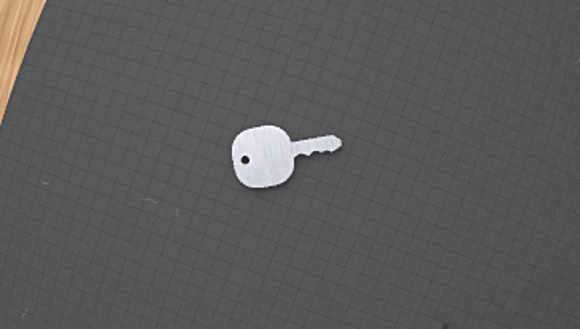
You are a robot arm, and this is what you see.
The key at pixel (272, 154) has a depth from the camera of 21.2 centimetres.
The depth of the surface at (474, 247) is 21.2 centimetres.
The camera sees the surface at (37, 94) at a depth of 22.0 centimetres.
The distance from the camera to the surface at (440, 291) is 21.2 centimetres.
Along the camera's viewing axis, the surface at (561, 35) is 21.5 centimetres out.
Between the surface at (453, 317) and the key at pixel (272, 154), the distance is 11.4 centimetres.
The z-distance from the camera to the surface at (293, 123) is 21.6 centimetres.
